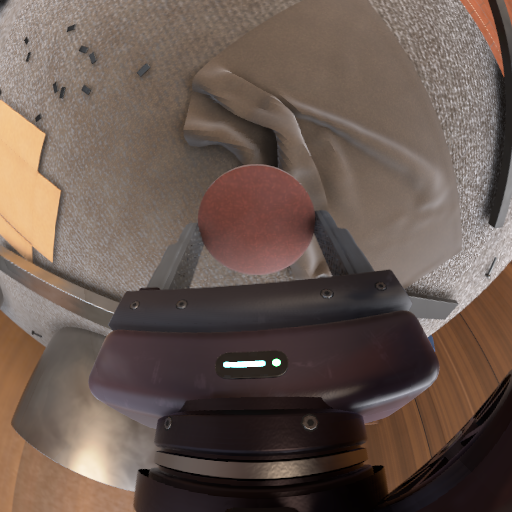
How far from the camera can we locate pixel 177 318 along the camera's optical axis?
0.225 ft

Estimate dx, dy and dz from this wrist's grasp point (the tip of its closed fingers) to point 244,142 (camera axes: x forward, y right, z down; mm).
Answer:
(24, -12, -84)

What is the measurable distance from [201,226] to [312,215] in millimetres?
80

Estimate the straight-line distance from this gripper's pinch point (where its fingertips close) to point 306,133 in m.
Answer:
0.11

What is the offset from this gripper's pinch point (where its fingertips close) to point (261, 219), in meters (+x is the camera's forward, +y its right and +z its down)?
(-0.010, 0.003, -0.004)

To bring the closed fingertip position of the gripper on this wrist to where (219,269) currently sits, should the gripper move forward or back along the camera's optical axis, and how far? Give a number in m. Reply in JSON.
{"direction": "forward", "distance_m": 0.125}

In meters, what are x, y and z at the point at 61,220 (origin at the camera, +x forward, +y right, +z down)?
(0.238, -0.293, -0.053)

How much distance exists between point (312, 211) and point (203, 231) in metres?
0.08

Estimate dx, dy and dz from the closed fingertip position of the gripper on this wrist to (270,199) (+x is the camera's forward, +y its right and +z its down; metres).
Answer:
(-0.019, 0.009, -0.016)

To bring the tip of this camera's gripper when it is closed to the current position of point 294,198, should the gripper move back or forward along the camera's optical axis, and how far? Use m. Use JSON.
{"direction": "back", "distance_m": 0.020}

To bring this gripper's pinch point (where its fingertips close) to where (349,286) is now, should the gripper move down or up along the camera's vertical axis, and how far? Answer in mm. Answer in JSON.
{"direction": "down", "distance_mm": 32}

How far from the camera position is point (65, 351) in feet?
1.10

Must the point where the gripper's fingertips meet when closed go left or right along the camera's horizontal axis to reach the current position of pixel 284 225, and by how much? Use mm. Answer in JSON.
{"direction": "right", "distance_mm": 19}

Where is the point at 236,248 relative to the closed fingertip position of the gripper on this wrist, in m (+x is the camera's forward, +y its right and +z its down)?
(0.004, -0.016, 0.016)

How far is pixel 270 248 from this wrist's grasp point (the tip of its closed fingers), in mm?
19

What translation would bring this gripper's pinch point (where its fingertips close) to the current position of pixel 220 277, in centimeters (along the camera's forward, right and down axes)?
(13.3, -4.9, 5.0)

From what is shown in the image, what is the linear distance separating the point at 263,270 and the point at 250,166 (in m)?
0.08

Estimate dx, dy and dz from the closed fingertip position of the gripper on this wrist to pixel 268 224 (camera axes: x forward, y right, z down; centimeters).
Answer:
(-0.8, 0.8, -0.1)

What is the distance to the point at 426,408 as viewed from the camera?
1.02 m

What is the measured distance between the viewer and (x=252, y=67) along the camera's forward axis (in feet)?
0.50
